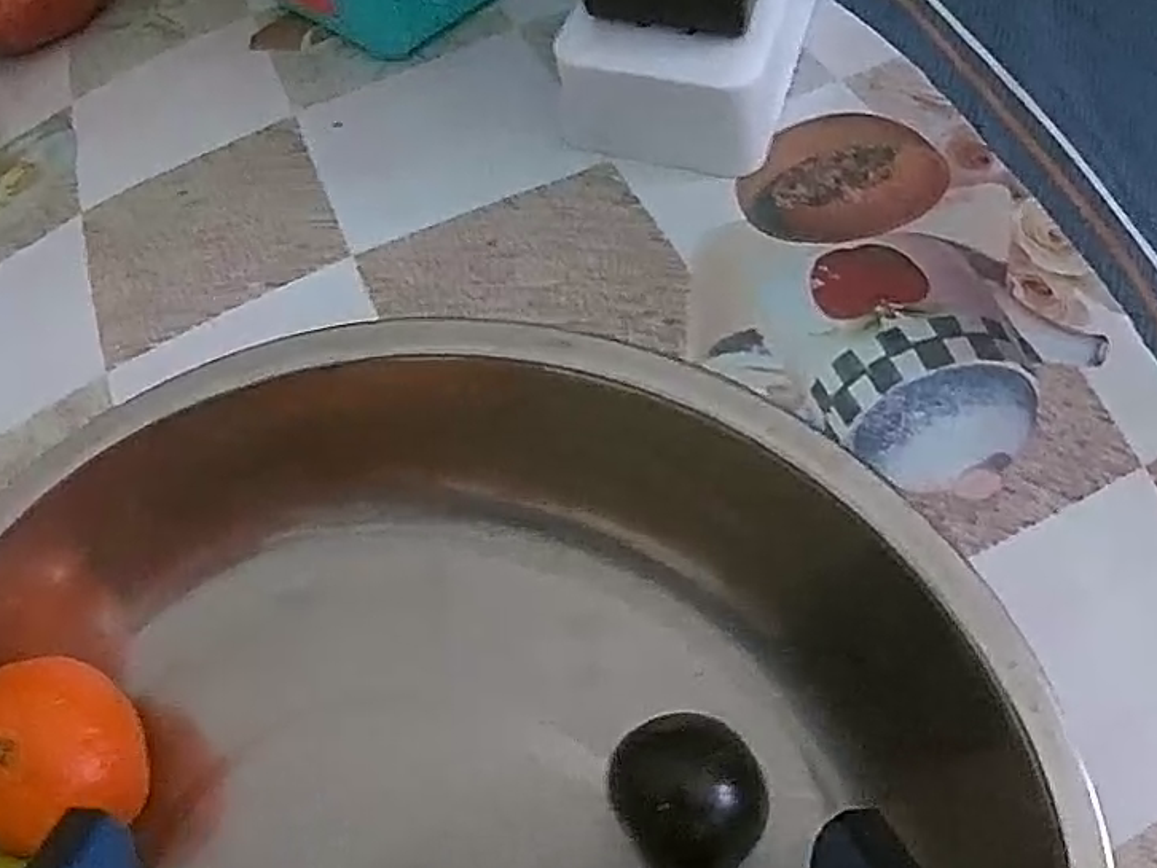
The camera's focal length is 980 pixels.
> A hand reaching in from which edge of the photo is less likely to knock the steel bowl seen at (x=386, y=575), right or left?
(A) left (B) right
B
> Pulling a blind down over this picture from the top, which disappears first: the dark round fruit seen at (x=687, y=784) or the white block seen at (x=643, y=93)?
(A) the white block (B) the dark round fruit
A
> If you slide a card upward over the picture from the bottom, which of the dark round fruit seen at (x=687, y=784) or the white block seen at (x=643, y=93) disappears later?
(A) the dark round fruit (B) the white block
B
